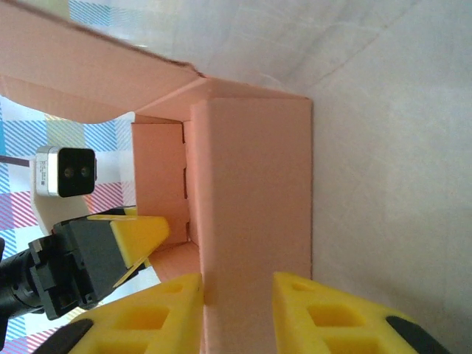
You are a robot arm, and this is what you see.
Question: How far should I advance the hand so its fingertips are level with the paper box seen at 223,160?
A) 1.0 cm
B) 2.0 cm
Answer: B)

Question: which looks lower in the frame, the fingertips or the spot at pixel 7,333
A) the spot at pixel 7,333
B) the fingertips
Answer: A)

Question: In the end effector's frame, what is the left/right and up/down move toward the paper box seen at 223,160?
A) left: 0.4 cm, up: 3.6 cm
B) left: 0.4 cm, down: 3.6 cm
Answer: A)

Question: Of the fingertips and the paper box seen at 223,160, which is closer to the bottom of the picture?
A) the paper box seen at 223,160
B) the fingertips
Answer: B)

